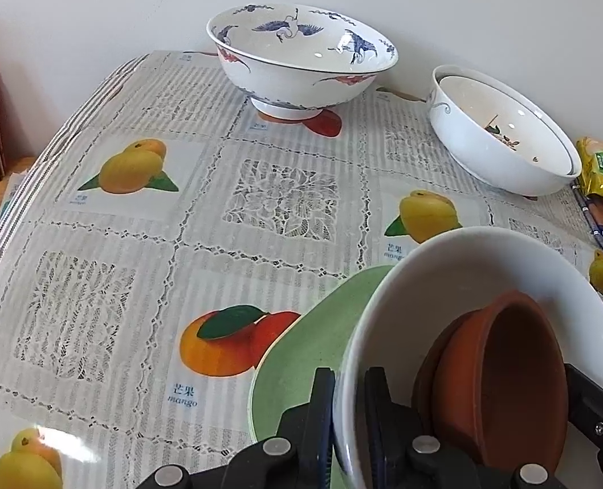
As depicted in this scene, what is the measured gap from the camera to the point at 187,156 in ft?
0.91

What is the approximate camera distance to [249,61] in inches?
9.62

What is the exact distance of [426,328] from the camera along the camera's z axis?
0.12m

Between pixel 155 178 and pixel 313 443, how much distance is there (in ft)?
0.79

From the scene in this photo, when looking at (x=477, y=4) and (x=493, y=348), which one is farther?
(x=477, y=4)

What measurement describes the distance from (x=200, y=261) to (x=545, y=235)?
320mm

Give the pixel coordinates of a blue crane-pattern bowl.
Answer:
[296,59]

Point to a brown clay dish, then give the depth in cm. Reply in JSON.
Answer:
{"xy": [501, 382], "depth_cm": 11.1}

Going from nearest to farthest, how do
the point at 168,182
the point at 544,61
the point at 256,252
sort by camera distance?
the point at 256,252 → the point at 168,182 → the point at 544,61

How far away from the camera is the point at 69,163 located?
25.6 cm

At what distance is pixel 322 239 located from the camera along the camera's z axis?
0.25 meters

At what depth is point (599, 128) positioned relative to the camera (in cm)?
39.9

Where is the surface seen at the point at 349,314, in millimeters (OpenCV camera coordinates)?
(25, 36, 176)

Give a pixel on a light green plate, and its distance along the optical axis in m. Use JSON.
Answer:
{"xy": [296, 349], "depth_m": 0.158}

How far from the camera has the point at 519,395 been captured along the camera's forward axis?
0.11 metres

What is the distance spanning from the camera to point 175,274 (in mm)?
213

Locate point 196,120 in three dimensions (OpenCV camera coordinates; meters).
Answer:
(-0.101, -0.118, 0.307)

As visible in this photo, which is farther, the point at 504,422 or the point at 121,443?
the point at 121,443

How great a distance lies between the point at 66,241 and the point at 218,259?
11.8cm

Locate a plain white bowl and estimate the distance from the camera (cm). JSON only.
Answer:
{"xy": [474, 258], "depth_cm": 11.2}

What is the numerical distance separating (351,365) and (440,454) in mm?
31
